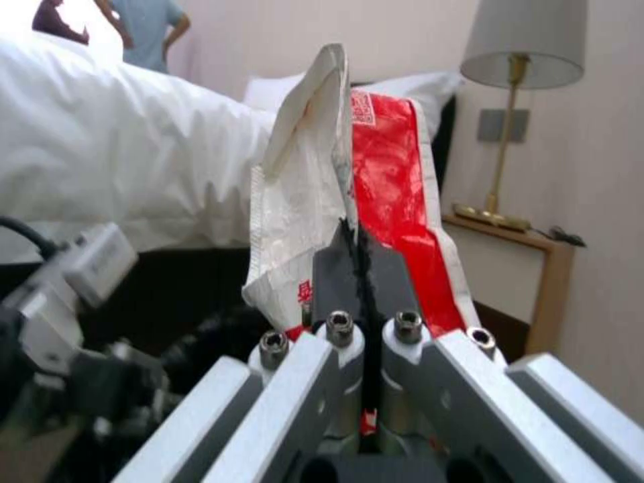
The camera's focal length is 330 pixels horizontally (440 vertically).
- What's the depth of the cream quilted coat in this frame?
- This image doesn't seem to have a cream quilted coat in it.
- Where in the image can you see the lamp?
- column 523, row 47
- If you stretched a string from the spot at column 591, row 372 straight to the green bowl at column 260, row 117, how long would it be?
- I don't see a green bowl.
